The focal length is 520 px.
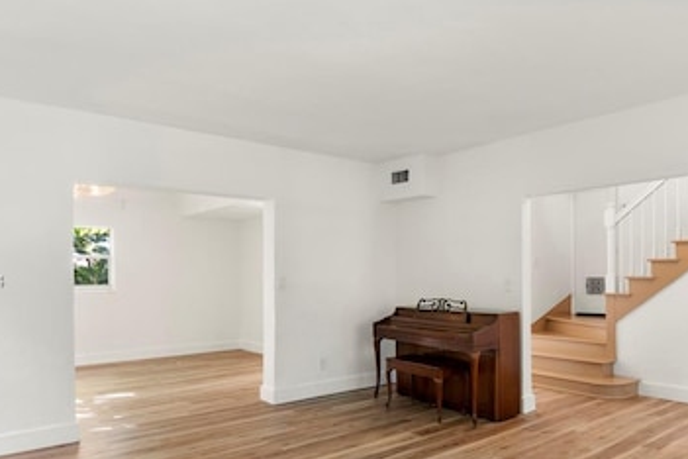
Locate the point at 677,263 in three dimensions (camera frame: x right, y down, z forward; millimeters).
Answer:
(3461, 364, 5187)

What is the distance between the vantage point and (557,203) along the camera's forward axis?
23.6 feet

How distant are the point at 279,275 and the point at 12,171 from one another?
2321mm

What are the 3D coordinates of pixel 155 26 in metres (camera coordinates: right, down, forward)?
(-0.92, -0.99, 2.82)

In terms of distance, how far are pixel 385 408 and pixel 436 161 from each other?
2.56m

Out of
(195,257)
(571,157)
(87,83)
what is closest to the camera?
(87,83)

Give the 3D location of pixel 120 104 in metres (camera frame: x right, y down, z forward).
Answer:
(-1.62, -0.88, 4.09)

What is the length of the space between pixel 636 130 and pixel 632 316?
245 cm

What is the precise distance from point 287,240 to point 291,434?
6.48 ft

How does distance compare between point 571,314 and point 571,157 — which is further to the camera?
point 571,314

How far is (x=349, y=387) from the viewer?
18.5ft

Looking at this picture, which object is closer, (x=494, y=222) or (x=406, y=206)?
(x=494, y=222)

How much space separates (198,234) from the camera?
8.87 meters

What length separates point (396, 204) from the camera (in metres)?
6.10

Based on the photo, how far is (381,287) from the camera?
19.6ft

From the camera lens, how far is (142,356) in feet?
26.5

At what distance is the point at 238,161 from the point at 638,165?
3407 millimetres

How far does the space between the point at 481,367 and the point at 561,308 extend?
309 cm

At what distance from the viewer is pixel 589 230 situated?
23.4 feet

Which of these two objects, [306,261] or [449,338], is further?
[306,261]

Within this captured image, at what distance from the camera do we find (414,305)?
19.0 feet

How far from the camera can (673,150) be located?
3.67m

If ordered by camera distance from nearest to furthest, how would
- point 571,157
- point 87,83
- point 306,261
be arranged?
point 87,83, point 571,157, point 306,261
